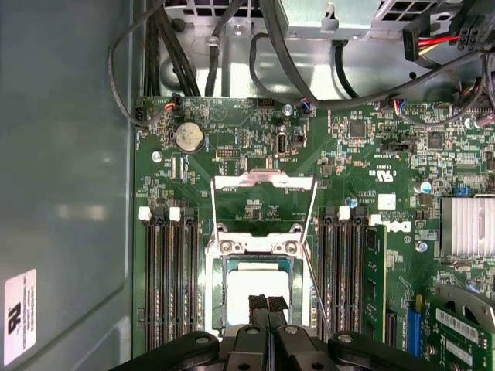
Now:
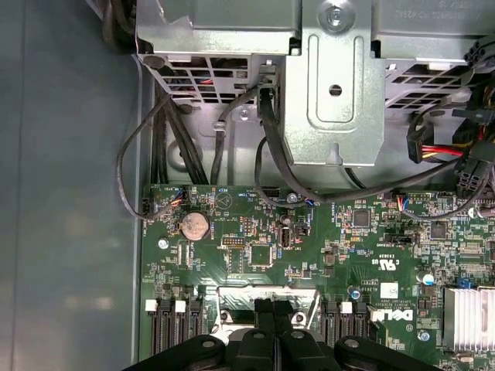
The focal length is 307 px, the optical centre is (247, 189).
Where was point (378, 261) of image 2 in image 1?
[375, 172]
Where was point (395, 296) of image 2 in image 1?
[393, 208]
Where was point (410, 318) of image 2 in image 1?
[408, 229]
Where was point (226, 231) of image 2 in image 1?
[221, 143]
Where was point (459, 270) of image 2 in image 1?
[456, 181]
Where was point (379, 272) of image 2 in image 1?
[376, 183]
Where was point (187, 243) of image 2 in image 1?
[181, 155]
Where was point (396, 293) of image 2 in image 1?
[393, 204]
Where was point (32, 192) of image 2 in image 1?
[16, 20]
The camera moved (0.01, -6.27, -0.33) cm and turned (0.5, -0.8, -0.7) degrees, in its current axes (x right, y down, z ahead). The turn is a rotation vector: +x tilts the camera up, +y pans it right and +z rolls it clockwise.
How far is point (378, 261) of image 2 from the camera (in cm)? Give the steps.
Same point in image 1: (375, 172)
Lens distortion: small
With the camera's turn undone = (375, 172) rotated by (-0.5, 0.8, 0.7) degrees = (380, 176)
Parallax in y = 176 - 261 = -85 px
Pixels from centre = 176 - 189 = -13 px
Depth = (focal length · move down - pixels from centre · move ahead) / parallax = (307 · (-6.27) - (-13) · (-0.33)) / (-85) = (-1924.89 - 4.29) / (-85) = -1929.18 / (-85) = 22.7 cm
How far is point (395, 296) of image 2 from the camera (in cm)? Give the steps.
Same point in image 1: (393, 208)
Lens distortion: small
With the camera's turn undone = (393, 208) rotated by (-0.5, 0.8, 0.7) degrees = (398, 213)
Parallax in y = 213 - 296 = -83 px
Pixels from centre = 213 - 189 = 24 px
Depth = (focal length · move down - pixels from centre · move ahead) / parallax = (307 · (-6.27) - 24 · (-0.33)) / (-83) = (-1924.89 - (-7.92)) / (-83) = -1916.97 / (-83) = 23.1 cm
